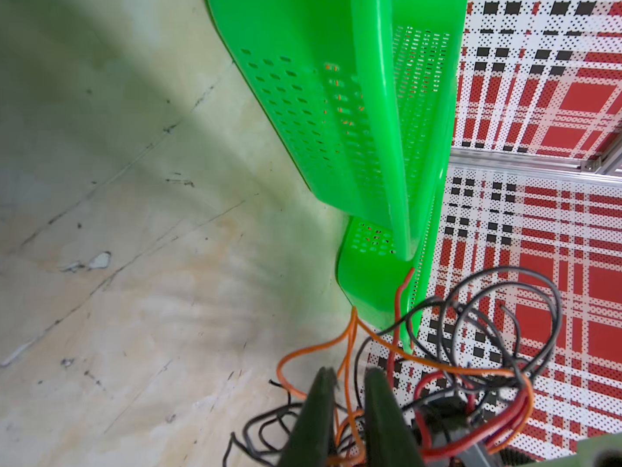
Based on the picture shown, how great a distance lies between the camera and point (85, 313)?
12.5 cm

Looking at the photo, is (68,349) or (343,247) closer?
(68,349)

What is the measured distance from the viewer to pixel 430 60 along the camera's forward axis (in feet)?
1.119

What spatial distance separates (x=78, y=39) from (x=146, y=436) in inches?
6.42

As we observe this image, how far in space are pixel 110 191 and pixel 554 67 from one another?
27.30 inches

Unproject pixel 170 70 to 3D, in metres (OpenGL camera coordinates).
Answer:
(-0.060, 0.067, -0.134)

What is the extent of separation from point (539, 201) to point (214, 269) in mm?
807

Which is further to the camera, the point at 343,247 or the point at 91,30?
the point at 343,247

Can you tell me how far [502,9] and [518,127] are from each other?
0.898ft

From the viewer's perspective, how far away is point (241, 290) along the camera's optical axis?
0.678 feet

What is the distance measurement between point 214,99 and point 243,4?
0.157ft

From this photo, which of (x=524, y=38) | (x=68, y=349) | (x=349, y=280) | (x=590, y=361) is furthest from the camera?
(x=590, y=361)

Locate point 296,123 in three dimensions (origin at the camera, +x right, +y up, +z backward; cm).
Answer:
(-0.8, 6.0, -17.0)

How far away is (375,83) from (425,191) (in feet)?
0.711

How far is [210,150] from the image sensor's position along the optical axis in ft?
0.532

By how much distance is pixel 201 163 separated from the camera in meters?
0.158

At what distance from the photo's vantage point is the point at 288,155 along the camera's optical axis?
227 mm

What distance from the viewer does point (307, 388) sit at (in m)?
0.346

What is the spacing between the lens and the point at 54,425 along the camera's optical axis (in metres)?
0.123

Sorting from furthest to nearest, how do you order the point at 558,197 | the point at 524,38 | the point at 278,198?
the point at 558,197, the point at 524,38, the point at 278,198

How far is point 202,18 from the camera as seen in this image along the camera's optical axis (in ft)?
0.466

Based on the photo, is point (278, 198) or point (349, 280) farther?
point (349, 280)

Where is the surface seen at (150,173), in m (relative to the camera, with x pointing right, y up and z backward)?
(-0.068, 0.025, -0.135)
